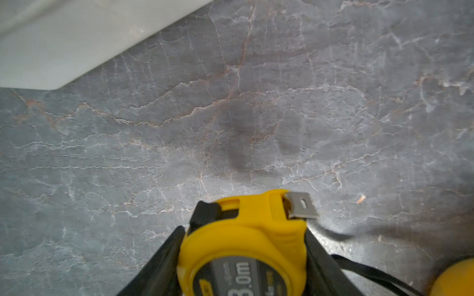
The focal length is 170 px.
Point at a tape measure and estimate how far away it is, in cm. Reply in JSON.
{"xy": [242, 253], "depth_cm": 6.5}
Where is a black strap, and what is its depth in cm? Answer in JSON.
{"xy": [374, 274], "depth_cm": 14.4}
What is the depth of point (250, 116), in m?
0.137
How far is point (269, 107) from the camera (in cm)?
13.5
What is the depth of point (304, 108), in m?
0.133
